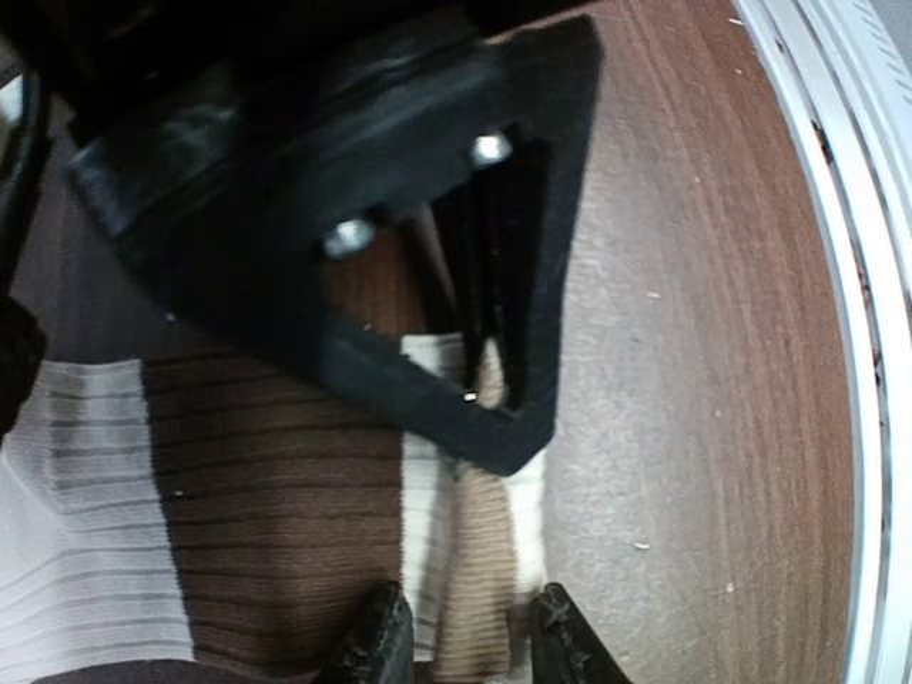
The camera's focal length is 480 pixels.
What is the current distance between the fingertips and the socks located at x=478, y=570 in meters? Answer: 0.008
